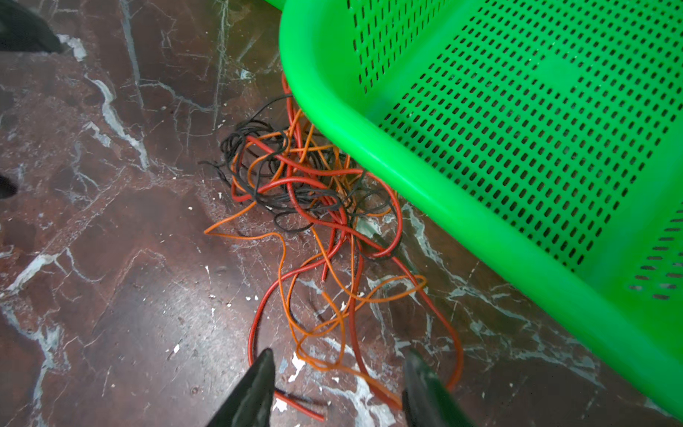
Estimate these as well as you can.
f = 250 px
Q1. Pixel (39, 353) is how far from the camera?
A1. 18 cm

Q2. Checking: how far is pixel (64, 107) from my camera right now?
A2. 23 cm

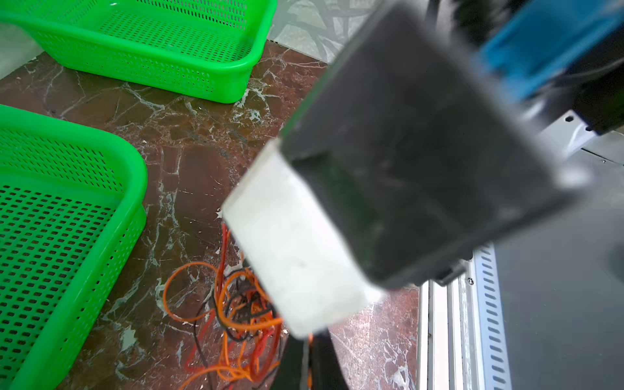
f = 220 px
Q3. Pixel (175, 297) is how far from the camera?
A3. 26 cm

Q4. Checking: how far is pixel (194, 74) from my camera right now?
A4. 33 cm

